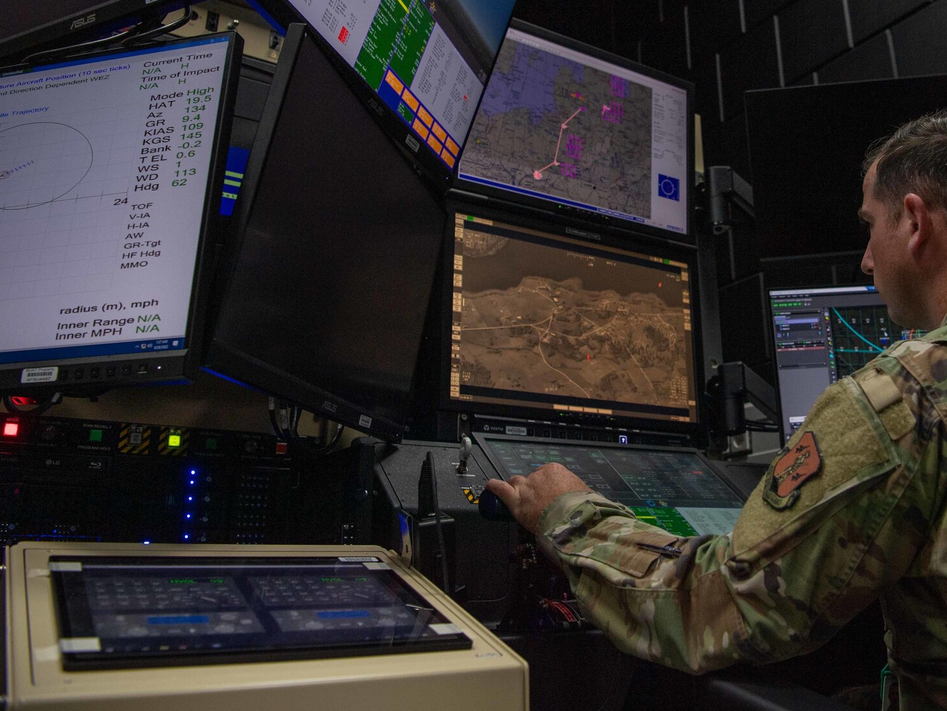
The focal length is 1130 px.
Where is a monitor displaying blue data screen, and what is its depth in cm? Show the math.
Position in the image: (235, 609)
Edge pixels: (58, 609), (459, 628)
Span in pixels = √((459 - 58)² + (628 - 609)²) = 401 px
True span ≈ 31.8 cm
Distance from the camera = focal length · true span / span in pixels = 1130 · 31.8 / 401 = 89.6 cm
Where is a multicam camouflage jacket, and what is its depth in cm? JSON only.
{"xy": [898, 503], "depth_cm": 98.8}
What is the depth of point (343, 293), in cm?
131.3
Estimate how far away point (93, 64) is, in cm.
120.2
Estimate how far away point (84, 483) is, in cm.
113.5
